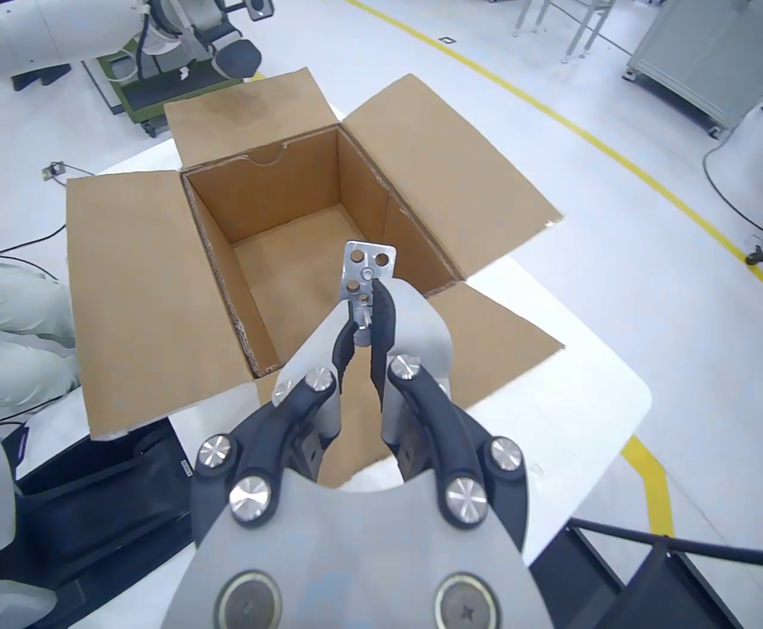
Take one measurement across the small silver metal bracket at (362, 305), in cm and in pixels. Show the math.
Actual span ~ 5.0 cm
Edge pixels: (356, 345), (372, 243)
Apparent span = sqrt((372 - 356)**2 + (345 - 243)**2) = 103 px
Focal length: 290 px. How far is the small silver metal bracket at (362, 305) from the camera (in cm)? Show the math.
Distance = focal length * actual span / apparent span = 290 * 5.0 / 103 = 14.1 cm
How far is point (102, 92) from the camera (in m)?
1.490
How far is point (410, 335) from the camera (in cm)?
9.9
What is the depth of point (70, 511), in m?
0.500
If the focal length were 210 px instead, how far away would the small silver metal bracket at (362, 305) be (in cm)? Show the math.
Distance = focal length * actual span / apparent span = 210 * 5.0 / 103 = 10.2 cm
